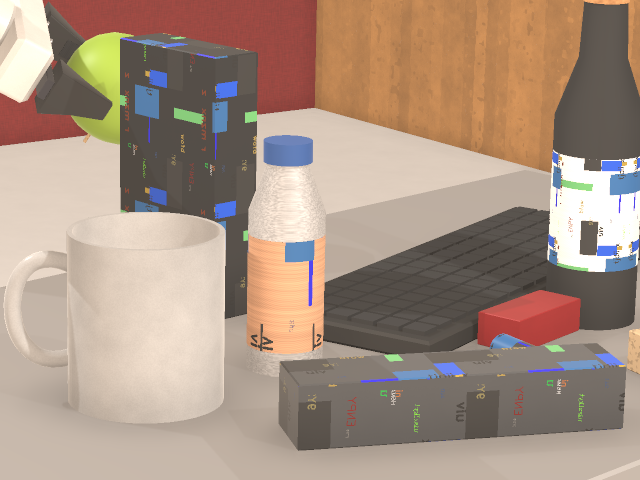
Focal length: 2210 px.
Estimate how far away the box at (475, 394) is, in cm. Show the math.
True span: about 19.7 cm
Edge pixels: (279, 406), (624, 386)
Span in pixels = sqrt((624 - 279)^2 + (406 - 386)^2) = 346 px
Depth = focal length * true span / span in pixels = 2210 * 19.7 / 346 = 125.8 cm
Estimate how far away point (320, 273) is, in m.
1.343
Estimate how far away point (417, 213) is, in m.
1.764
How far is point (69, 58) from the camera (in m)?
1.628
